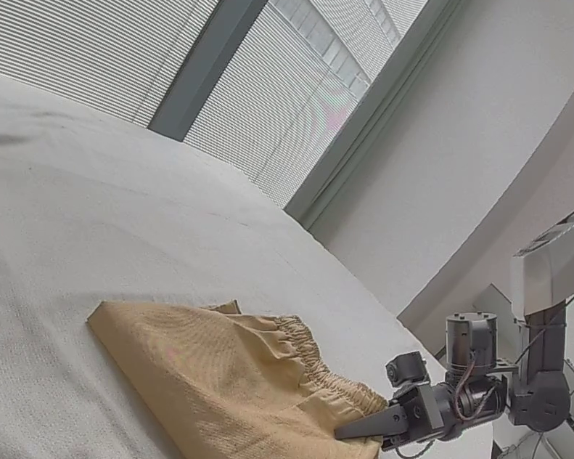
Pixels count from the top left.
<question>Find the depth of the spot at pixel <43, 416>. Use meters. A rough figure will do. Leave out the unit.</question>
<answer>0.18</answer>
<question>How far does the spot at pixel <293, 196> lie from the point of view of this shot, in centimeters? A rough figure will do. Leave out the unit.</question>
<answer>221</answer>
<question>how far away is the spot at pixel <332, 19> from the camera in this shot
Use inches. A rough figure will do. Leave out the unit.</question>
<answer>69</answer>
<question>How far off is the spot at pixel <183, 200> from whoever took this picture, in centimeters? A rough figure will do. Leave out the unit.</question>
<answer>77</answer>
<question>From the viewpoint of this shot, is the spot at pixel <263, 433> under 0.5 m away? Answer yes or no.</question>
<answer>Yes.</answer>
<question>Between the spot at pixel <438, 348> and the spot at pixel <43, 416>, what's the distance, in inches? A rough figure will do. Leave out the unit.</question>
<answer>104</answer>
